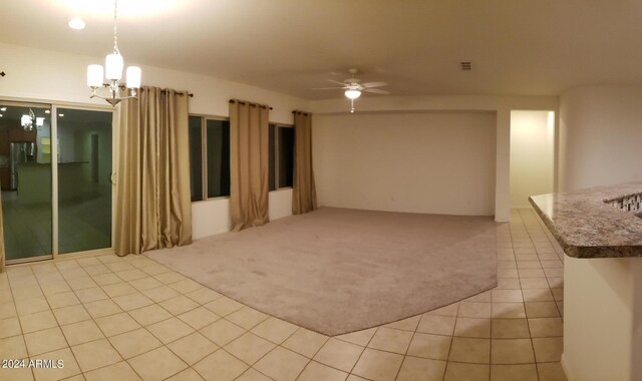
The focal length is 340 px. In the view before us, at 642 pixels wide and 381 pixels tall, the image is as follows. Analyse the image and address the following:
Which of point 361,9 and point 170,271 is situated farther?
point 170,271

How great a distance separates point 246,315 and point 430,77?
13.5ft

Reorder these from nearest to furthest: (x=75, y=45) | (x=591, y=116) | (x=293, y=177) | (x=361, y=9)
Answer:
(x=361, y=9), (x=75, y=45), (x=591, y=116), (x=293, y=177)

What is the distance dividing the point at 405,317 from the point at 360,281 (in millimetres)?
811

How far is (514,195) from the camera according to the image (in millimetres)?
7926

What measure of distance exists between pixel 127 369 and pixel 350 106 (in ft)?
19.8

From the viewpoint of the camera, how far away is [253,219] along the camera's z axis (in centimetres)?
607

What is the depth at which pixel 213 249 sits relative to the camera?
15.3 feet

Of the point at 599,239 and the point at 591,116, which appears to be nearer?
the point at 599,239

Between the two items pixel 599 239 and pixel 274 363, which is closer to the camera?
pixel 599 239

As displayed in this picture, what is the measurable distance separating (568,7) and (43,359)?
440cm

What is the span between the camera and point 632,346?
1194mm

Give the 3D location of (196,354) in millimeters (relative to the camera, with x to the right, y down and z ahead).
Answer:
(-801, 1052, 2197)

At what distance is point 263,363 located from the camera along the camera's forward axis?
82.7 inches

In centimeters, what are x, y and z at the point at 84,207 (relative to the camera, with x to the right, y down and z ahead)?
(-363, 25, 526)

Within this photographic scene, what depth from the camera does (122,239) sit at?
431 cm

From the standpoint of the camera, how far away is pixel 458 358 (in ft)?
6.96

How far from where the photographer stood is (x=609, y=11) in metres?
2.68

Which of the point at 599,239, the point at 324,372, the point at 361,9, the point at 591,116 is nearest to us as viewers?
the point at 599,239

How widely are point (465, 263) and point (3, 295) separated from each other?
460 cm

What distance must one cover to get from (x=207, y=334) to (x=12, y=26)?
130 inches

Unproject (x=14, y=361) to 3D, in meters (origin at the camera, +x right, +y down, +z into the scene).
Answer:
(-1.88, 1.05, 2.10)

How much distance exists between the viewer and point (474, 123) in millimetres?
7012
